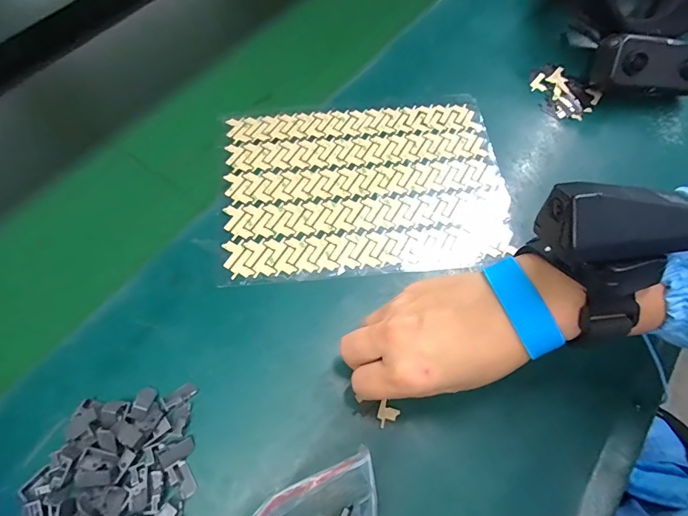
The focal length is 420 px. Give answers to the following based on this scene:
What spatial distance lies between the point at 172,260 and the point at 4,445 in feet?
0.512

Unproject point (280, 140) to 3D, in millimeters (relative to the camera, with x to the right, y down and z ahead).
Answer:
(-59, -108, 383)

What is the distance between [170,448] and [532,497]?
236mm

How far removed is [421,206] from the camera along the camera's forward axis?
1.182 ft

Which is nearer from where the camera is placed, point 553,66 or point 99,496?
point 99,496

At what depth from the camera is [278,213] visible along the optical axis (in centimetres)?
35.0

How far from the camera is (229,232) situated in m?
0.339

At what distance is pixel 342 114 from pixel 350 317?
202 mm

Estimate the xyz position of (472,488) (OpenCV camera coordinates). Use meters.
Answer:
(0.084, 0.151, 0.273)

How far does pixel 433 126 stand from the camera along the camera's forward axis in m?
0.398

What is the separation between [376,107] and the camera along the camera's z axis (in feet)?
1.340

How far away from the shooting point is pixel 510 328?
21.6 cm

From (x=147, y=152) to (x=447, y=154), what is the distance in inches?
10.93

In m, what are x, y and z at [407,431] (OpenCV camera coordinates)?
(0.044, 0.118, 0.283)

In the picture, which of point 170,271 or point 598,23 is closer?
point 170,271

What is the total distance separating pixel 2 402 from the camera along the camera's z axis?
0.282 metres

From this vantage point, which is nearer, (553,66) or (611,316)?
(611,316)

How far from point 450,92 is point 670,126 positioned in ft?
0.719

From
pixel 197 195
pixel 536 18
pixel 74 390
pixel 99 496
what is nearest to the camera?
pixel 99 496

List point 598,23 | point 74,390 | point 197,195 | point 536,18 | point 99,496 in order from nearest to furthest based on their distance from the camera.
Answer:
point 99,496 < point 74,390 < point 197,195 < point 598,23 < point 536,18

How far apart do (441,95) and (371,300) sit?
0.232m

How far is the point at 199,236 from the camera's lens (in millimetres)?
335

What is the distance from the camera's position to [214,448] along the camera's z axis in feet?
0.892
